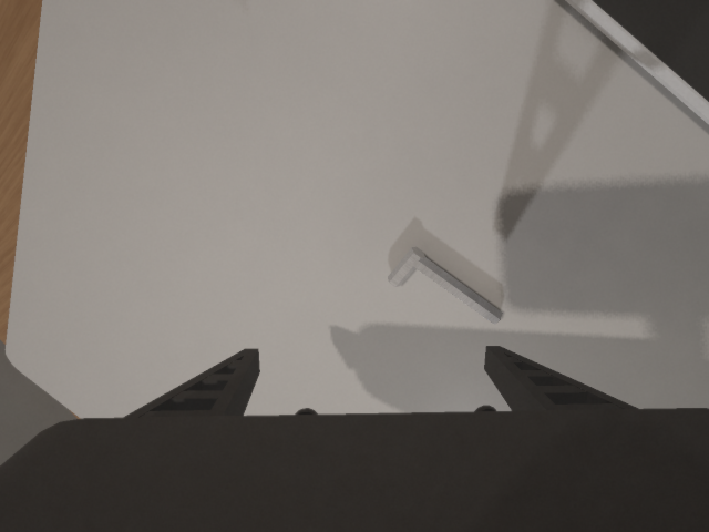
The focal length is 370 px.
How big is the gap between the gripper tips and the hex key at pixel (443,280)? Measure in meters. 0.037
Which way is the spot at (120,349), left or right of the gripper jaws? left
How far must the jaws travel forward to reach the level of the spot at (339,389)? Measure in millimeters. 52
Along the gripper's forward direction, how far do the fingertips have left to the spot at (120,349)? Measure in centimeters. 10.6
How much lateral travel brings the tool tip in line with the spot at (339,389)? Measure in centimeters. 1.2 left
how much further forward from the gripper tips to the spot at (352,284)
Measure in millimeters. 33
